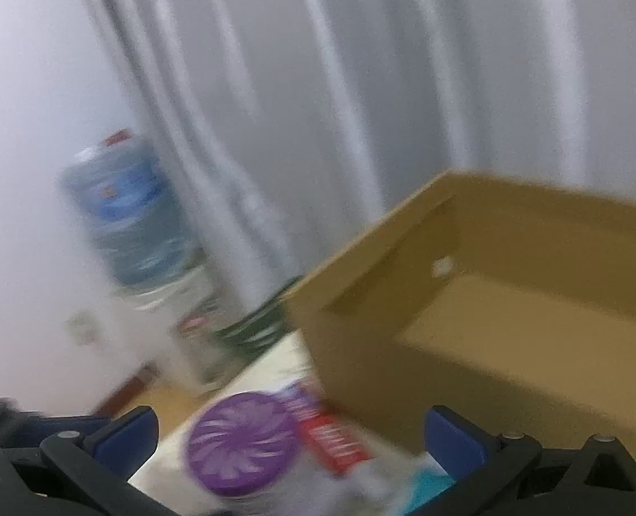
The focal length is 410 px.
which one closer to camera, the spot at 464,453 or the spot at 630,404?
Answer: spot at 464,453
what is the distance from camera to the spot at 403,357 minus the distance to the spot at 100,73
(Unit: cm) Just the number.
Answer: -64.4
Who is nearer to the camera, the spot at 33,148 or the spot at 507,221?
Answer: spot at 507,221
